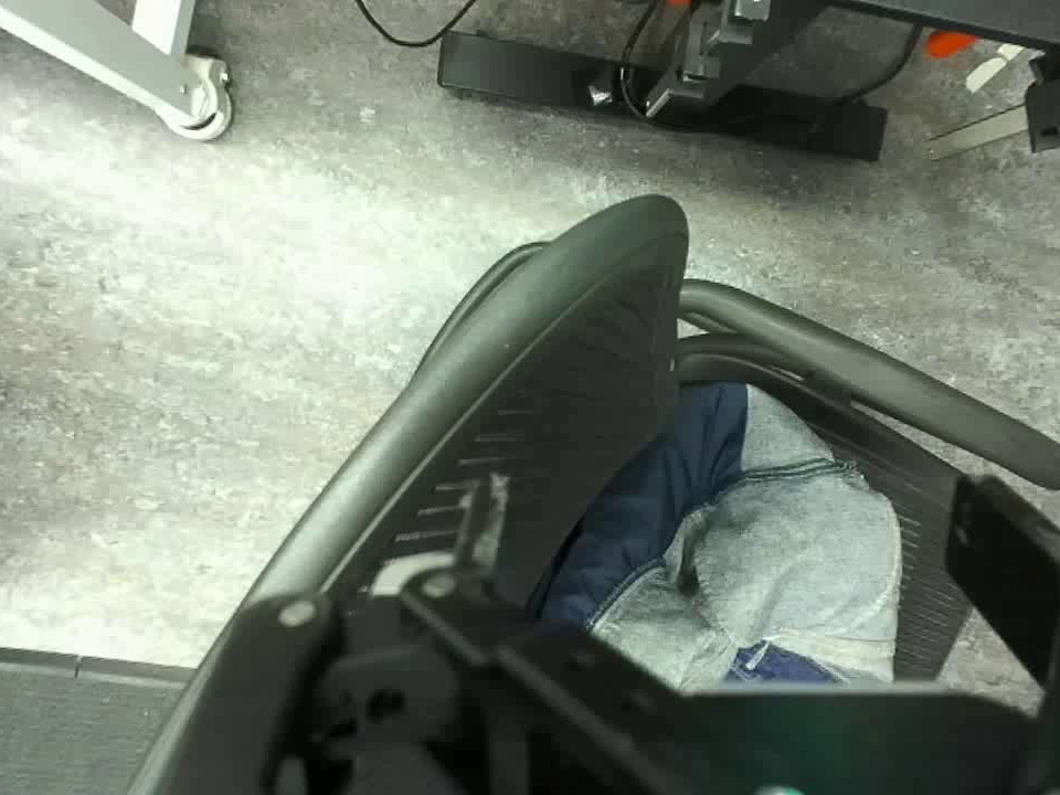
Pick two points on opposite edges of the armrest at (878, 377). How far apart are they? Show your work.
True size ≈ 3.6 cm
Endpoints: (866, 405), (889, 356)
Apparent size = √((889 − 866)² + (405 − 356)²) = 54 px
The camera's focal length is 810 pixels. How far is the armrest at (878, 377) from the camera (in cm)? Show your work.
Depth = focal length × true size ÷ apparent size = 810 × 3.6 ÷ 54 = 54.0 cm
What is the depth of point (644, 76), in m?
1.122
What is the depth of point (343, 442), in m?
1.247
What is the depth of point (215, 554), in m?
1.259
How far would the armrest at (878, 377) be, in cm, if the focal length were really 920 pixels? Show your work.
Depth = focal length × true size ÷ apparent size = 920 × 3.6 ÷ 54 = 61.3 cm
